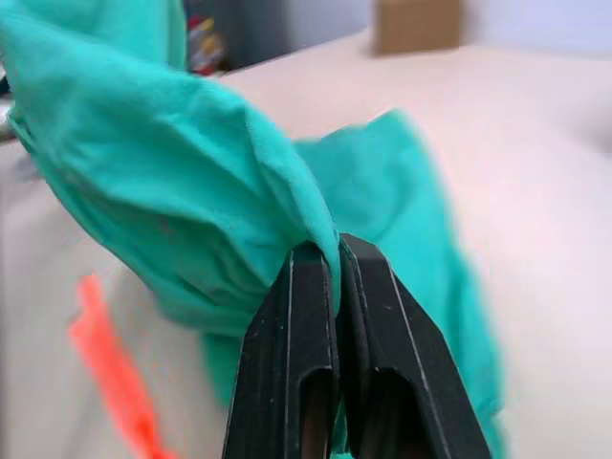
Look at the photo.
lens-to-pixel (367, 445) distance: 62 millimeters
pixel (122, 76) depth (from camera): 100 millimeters
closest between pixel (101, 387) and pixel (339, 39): pixel (101, 387)
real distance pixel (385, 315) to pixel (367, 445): 22 millimeters
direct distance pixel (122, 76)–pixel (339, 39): 829 millimeters
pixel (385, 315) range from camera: 65 millimeters
